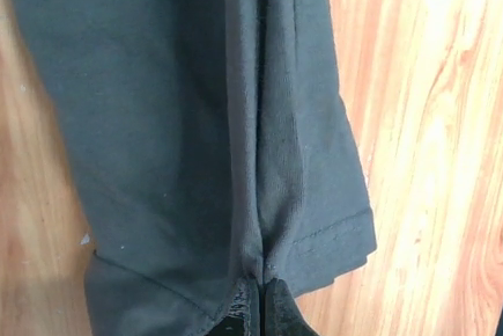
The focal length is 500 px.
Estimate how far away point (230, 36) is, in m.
0.157
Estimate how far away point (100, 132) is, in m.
0.163
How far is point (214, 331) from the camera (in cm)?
10.1
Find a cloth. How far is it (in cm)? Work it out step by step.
Position in the image: (178, 37)
Edges: (70, 163), (340, 98)
Size in pixels = sqrt((340 - 70)^2 + (163 - 98)^2) = 278 px
Actual size ≈ 9.9 cm
Depth = focal length * actual size / size in pixels = 500 * 9.9 / 278 = 17.8 cm
